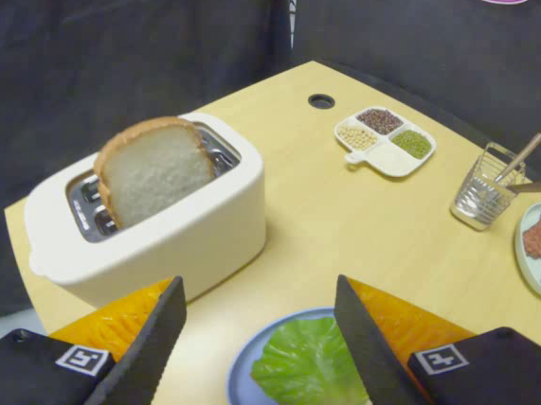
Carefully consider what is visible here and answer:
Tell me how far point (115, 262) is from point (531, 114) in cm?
73.3

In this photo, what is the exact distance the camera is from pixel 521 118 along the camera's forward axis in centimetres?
47.1

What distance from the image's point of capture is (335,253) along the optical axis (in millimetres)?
391

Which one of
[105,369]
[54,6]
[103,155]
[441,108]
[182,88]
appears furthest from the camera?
[182,88]

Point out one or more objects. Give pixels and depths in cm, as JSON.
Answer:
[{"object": "green leaf", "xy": [311, 370], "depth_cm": 27.1}, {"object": "stick", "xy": [521, 155], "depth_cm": 34.7}, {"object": "cream toaster", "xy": [159, 230], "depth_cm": 21.7}, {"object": "wooden table", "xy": [340, 238], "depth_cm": 40.5}, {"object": "bread slice", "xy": [153, 170], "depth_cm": 23.5}]

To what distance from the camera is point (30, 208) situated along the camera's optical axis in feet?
0.705

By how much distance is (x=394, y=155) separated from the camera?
48.3cm

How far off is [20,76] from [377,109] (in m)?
0.751

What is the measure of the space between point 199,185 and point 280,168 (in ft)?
0.789

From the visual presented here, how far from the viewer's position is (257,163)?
0.261 m

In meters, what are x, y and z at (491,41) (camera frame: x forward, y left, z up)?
(0.410, -0.437, 0.342)

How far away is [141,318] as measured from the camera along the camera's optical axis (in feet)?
0.335

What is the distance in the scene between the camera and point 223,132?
0.281 meters

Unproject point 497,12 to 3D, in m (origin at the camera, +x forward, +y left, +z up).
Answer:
(0.351, -0.432, 0.385)

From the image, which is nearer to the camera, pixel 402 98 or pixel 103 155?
pixel 103 155

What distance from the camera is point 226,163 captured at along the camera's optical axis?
26.6cm

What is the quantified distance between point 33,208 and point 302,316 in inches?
11.34

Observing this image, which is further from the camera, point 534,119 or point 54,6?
point 534,119
